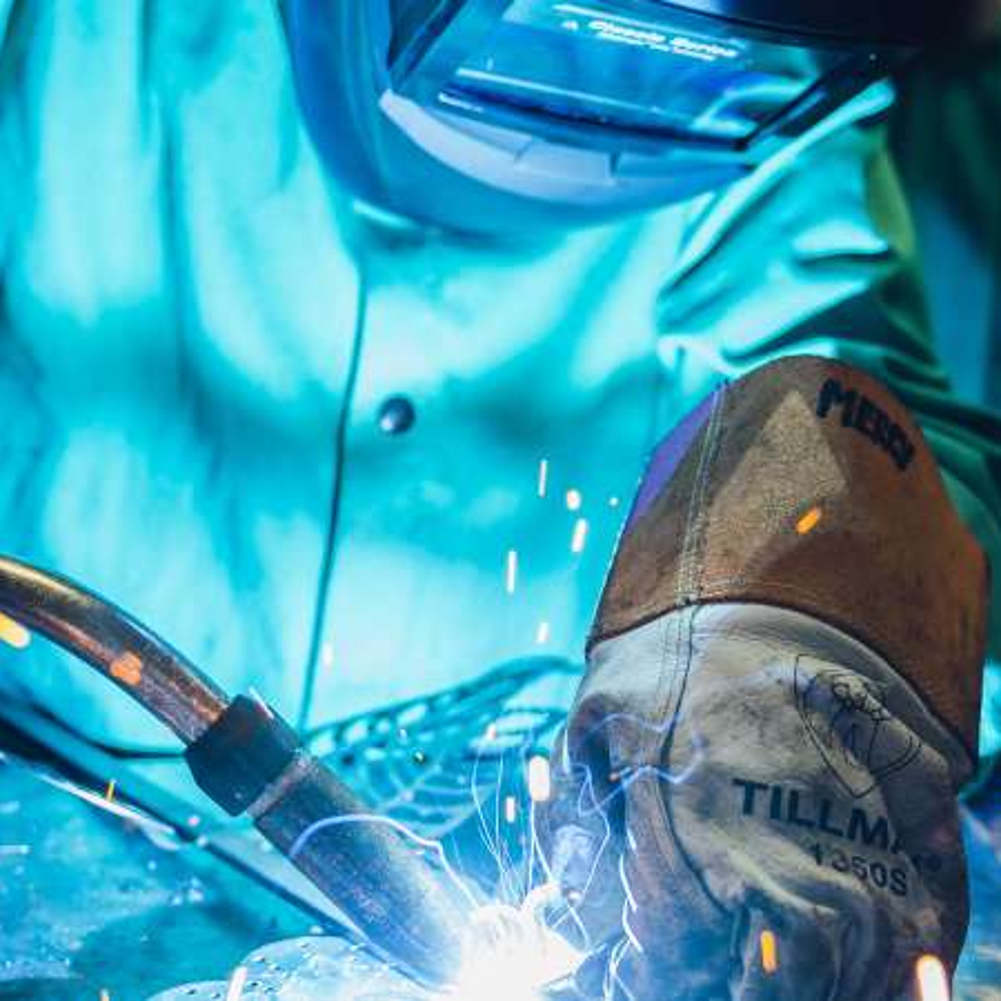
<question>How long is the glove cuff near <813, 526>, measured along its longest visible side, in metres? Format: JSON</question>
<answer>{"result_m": 0.129}</answer>
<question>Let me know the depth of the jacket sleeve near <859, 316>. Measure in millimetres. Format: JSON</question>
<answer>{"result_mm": 1006}</answer>
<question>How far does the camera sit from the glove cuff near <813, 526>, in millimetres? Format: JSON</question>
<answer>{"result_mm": 846}</answer>
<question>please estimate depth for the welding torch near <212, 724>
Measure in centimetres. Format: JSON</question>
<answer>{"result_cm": 83.6}</answer>
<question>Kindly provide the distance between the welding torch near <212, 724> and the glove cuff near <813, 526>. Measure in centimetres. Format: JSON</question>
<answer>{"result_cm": 22.1}</answer>
